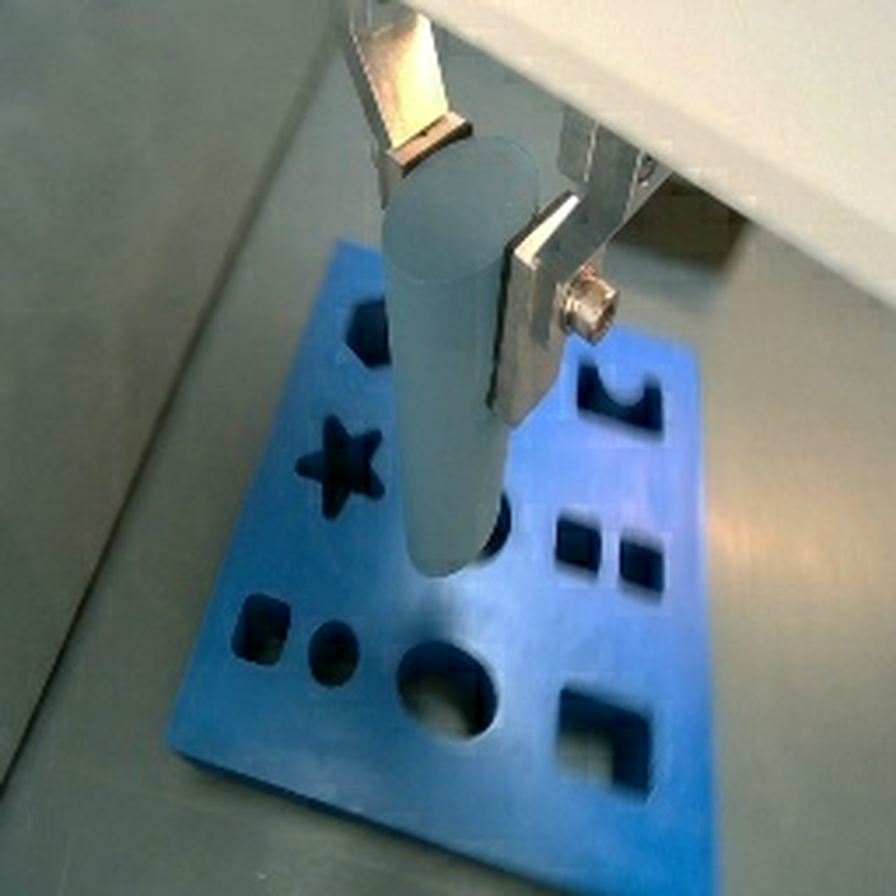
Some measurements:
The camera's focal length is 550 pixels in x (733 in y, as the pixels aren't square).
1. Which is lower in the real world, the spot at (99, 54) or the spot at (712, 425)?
the spot at (712, 425)
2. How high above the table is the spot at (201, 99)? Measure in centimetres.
~4.5cm
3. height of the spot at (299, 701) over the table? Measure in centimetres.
~5.0cm
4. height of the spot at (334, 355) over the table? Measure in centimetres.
~5.0cm
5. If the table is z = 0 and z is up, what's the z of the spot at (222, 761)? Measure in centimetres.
~4.9cm
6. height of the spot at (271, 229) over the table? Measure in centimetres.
~0.0cm
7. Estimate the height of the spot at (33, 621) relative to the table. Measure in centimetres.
~2.0cm
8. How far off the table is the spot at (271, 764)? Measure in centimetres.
~4.9cm
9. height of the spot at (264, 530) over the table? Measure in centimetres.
~4.9cm
